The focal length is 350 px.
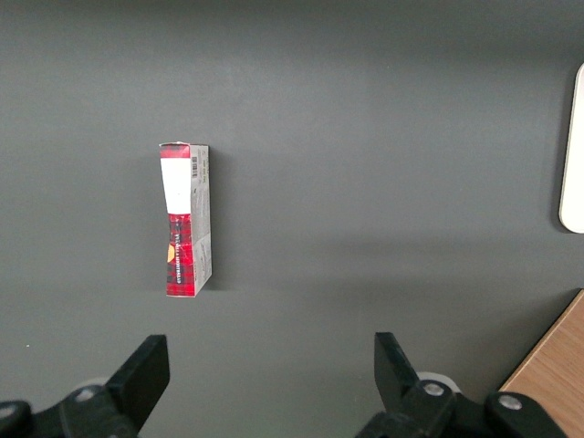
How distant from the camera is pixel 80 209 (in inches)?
21.18

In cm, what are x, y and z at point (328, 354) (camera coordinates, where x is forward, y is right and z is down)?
(59.3, 5.8, 22.0)

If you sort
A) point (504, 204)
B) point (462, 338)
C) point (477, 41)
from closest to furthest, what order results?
point (477, 41), point (504, 204), point (462, 338)

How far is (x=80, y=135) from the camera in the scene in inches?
20.29

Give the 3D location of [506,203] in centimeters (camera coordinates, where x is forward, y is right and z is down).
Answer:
(54.1, 32.6, -3.1)

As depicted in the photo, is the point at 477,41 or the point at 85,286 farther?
the point at 85,286

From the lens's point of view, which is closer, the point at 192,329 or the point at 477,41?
the point at 477,41

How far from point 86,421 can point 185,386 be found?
1.918 feet

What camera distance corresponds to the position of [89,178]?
1.732 ft

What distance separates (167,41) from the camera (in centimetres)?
49.3

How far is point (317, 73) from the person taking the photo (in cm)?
50.1

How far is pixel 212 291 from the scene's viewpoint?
571mm

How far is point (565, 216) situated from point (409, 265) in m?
0.25

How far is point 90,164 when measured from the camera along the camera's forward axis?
52.4 cm

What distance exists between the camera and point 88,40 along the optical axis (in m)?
0.49

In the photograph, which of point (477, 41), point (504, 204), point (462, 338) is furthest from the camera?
point (462, 338)

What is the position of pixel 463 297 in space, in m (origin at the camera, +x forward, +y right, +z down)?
(0.572, 0.274, 0.120)

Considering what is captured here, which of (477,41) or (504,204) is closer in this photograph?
(477,41)

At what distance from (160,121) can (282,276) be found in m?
0.29

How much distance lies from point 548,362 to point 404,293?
9.28 inches

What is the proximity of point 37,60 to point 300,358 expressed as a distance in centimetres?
59.7

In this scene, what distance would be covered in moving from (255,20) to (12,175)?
0.43 meters

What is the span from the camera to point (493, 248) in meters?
0.56
